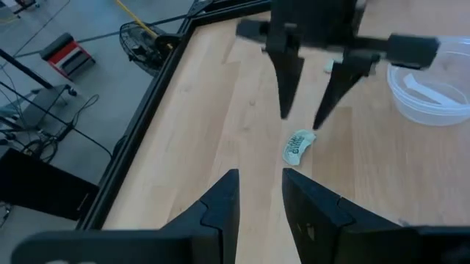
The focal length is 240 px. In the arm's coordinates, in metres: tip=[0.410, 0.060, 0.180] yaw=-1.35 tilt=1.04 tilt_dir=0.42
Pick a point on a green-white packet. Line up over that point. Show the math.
Green-white packet: at (298, 147)
Spot straight below the gripper: (302, 254)
Gap right in the picture ≈ 0.016 m
Gap up in the picture ≈ 0.130 m
Picture right, in the arm's axes = (cos(yaw), sin(yaw)) = (cos(-1.35), sin(-1.35)) = (0.219, -0.976)
Picture up, in the arm's axes = (-sin(yaw), cos(yaw)) = (0.976, 0.219)
Move = gap right × picture right + gap up × picture up = 0.016 × (0.219, -0.976) + 0.130 × (0.976, 0.219) = (0.130, 0.013) m
Goal = tip + move = (0.410, 0.060) + (0.130, 0.013) = (0.540, 0.073) m
Distance to move = √(0.130² + 0.013²) = 0.131 m
Lined up to begin with (within 0.02 m)? 0.131 ≥ 0.02, so no
